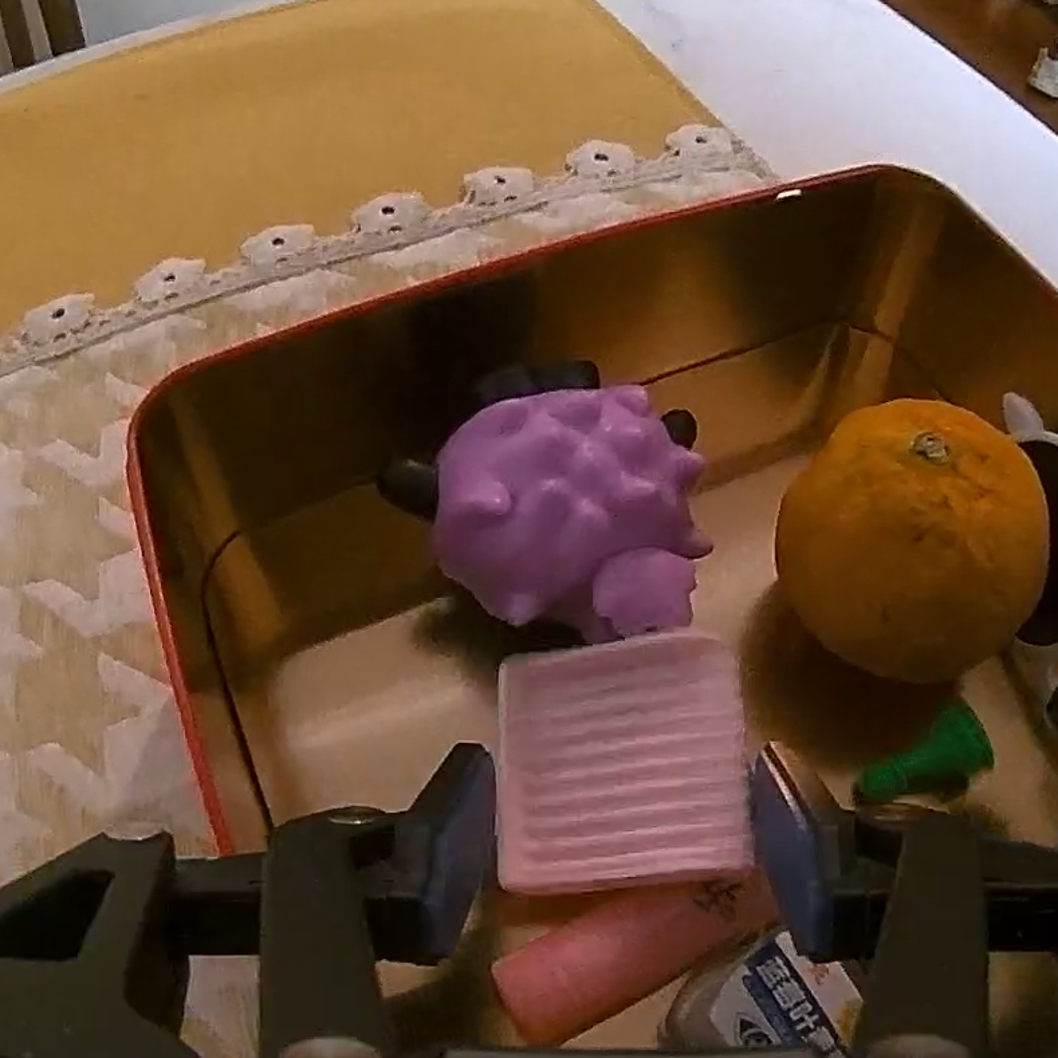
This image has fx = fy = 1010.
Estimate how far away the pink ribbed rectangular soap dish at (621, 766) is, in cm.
16.6
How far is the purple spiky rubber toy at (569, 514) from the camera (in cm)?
17.9
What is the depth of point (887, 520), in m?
0.17
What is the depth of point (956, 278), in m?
0.22
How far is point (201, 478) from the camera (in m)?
0.18
